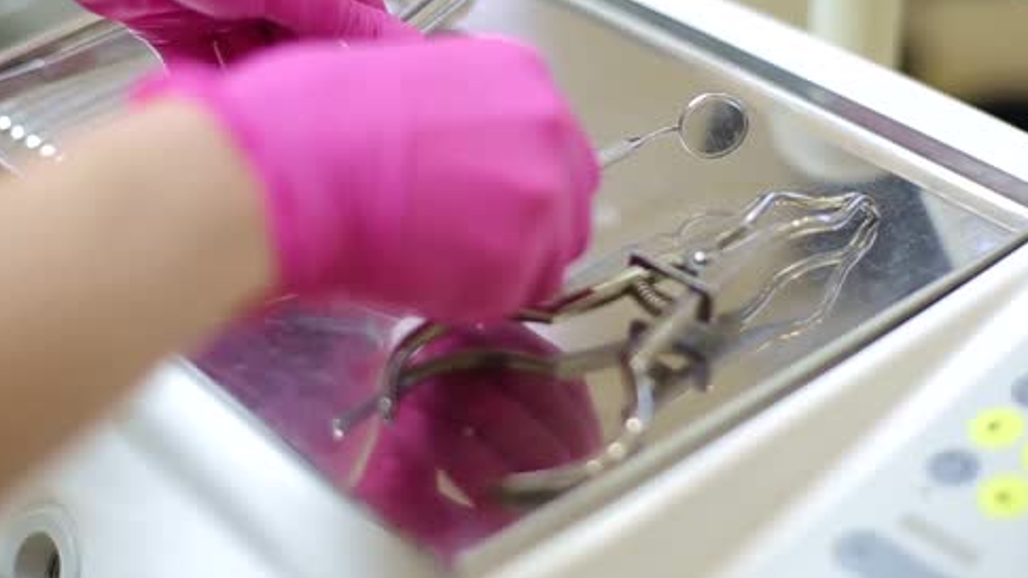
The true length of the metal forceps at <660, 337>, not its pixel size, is sixteen centimetres.
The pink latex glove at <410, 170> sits fifty-one centimetres from the camera.
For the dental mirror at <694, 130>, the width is two centimetres.
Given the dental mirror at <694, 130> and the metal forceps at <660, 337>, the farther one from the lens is the dental mirror.
